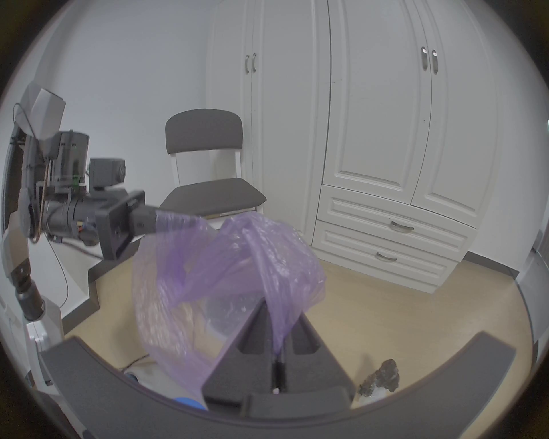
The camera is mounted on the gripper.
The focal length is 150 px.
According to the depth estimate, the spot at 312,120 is 0.550 m from the camera.
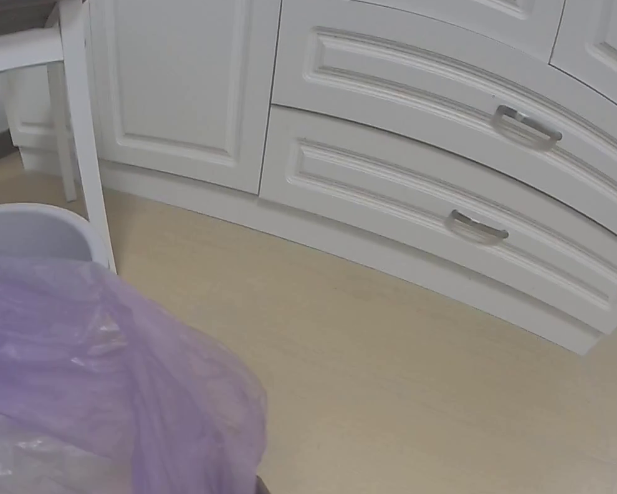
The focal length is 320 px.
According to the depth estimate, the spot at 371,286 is 0.630 m from the camera.
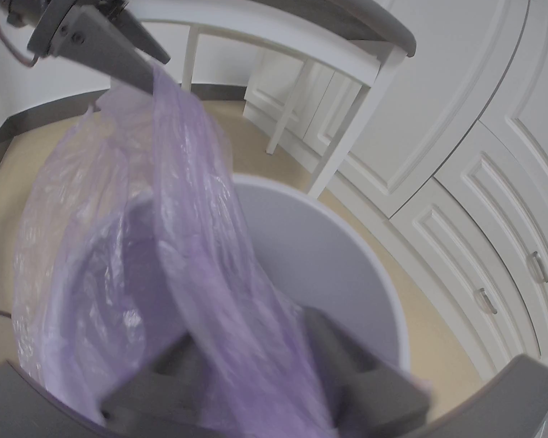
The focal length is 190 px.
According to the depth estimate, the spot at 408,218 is 0.474 m from the camera.
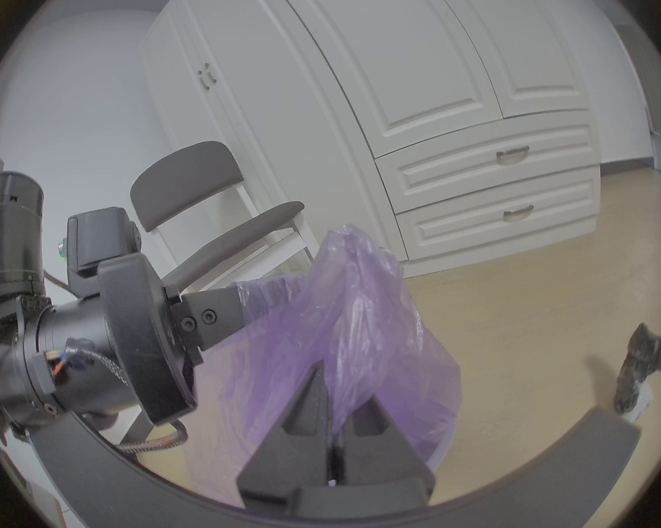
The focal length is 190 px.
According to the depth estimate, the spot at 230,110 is 0.524 m from the camera.
